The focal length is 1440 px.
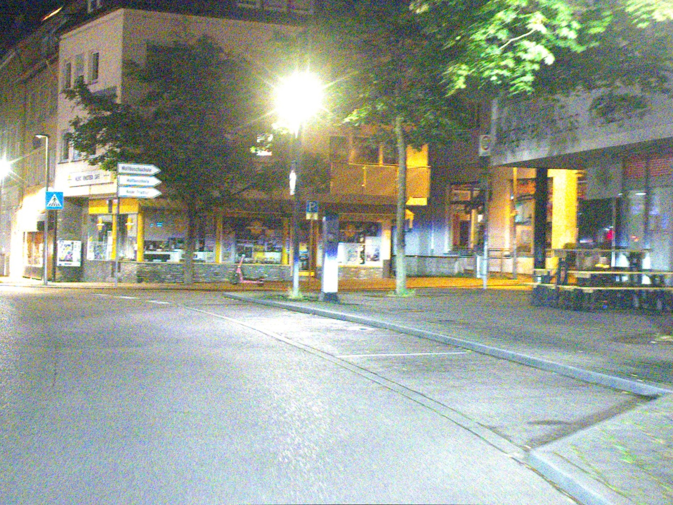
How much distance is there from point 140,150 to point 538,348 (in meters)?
34.9

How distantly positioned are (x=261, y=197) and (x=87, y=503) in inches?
1771

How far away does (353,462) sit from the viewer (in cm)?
984

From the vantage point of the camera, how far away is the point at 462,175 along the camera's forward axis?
214 ft

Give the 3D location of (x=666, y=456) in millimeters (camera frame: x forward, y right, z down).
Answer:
(9418, 2158, 1327)

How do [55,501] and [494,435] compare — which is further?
[494,435]

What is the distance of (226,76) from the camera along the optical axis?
4996 centimetres

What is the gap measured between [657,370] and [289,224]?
4505cm

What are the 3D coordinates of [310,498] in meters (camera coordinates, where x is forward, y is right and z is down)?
(8.52, -0.15, 1.44)

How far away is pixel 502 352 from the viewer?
687 inches

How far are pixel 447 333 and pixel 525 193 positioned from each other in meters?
41.4

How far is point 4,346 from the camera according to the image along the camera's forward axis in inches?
770

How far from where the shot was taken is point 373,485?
8831mm

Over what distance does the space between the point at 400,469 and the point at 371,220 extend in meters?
45.0

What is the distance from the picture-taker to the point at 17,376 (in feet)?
51.4

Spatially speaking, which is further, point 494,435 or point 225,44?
point 225,44

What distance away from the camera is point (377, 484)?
8.99 metres

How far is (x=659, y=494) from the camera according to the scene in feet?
26.4

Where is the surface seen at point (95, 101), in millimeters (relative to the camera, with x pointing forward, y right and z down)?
(47088, -7863, -4891)

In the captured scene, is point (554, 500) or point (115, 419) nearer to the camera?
point (554, 500)

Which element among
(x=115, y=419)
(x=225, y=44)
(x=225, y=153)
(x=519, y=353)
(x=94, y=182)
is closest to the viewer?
(x=115, y=419)

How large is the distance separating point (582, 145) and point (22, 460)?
2210 centimetres

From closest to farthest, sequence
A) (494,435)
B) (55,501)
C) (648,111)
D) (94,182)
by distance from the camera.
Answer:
(55,501) → (494,435) → (648,111) → (94,182)
